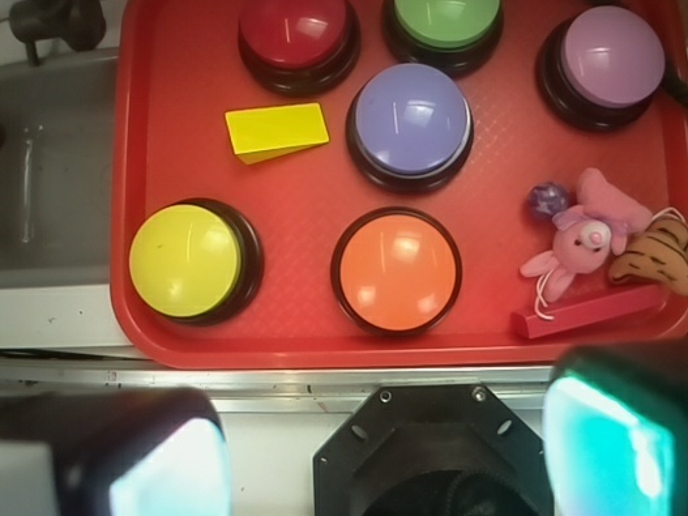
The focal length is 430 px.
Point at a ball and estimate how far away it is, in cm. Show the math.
Location: (547, 199)
Edges: (534, 214), (561, 186)
Size in the image = √((561 - 534)² + (214 - 186)²) = 39 px
Physical size ≈ 2.5 cm
Distance = focal length · physical size / size in the image = 430 · 2.5 / 39 = 27.6 cm
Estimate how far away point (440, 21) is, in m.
0.270
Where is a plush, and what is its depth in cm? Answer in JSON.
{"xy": [580, 241], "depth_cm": 27.4}
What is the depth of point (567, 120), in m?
0.299
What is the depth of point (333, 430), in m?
0.288
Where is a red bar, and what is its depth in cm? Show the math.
Location: (590, 315)
Edges: (513, 328), (667, 293)
Size in the image = √((667 - 513)² + (328 - 293)²) = 158 px
Physical size ≈ 10.9 cm
Distance = focal length · physical size / size in the image = 430 · 10.9 / 158 = 29.7 cm
